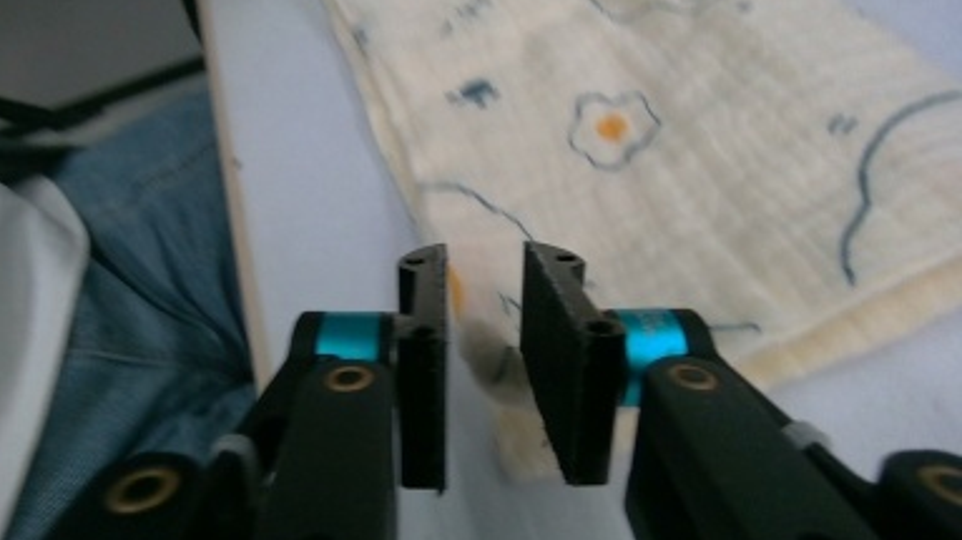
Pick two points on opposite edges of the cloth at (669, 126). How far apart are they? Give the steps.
True size ≈ 15.2 cm
Edge pixels: (418, 226), (895, 37)
Size in the image = √((895 − 418)² + (226 − 37)²) = 513 px
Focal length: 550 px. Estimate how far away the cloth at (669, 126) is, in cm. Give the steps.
Depth = focal length × true size / size in the image = 550 × 15.2 / 513 = 16.3 cm
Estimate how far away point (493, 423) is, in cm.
12.8
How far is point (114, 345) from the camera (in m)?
0.267
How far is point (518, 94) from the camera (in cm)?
18.4
